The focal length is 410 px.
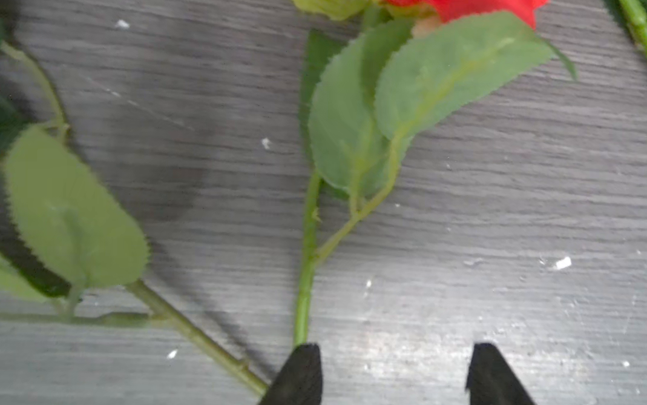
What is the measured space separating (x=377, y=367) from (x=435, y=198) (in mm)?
61

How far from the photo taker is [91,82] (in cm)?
14.0

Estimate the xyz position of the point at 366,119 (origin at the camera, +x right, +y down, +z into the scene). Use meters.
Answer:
(0.012, -0.021, 0.108)

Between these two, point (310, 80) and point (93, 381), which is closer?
point (310, 80)

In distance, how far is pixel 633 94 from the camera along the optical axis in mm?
131

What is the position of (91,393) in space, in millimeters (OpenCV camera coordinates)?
(-74, 57, 160)

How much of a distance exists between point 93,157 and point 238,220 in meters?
0.049

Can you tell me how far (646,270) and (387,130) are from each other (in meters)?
0.123

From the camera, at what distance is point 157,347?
15.6cm

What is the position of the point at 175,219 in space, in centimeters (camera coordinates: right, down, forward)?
(-4.7, 0.4, 14.7)

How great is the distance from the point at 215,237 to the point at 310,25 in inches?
2.93

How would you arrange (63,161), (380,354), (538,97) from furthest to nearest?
(380,354), (538,97), (63,161)

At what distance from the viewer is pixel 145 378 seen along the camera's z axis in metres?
0.159

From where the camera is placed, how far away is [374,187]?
122mm

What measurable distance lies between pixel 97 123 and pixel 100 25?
2.9cm

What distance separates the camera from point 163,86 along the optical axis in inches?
5.48

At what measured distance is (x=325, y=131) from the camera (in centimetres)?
11.3

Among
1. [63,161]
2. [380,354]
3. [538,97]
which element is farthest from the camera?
[380,354]

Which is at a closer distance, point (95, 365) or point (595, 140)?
point (595, 140)

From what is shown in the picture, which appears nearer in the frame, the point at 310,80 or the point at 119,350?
the point at 310,80

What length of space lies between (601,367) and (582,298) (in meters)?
0.027

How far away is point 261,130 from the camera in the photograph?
14.0cm

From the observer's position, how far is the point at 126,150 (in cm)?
14.4
